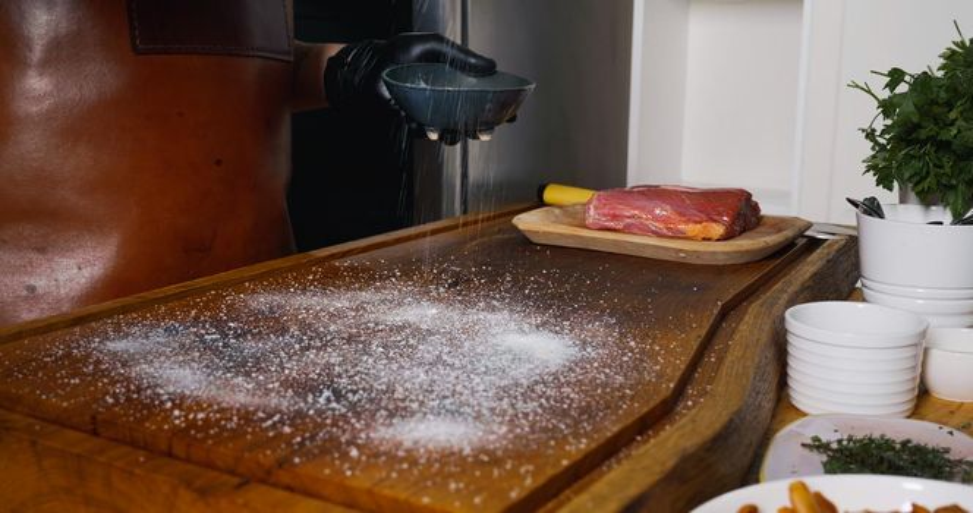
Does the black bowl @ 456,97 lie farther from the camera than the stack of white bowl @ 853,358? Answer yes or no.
Yes
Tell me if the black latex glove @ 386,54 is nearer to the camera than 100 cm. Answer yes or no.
No
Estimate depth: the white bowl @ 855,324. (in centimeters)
116.8 cm
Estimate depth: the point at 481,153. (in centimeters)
198.1 cm
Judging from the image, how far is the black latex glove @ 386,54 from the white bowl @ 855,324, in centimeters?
60.8 cm
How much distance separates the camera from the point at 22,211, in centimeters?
137.2 cm
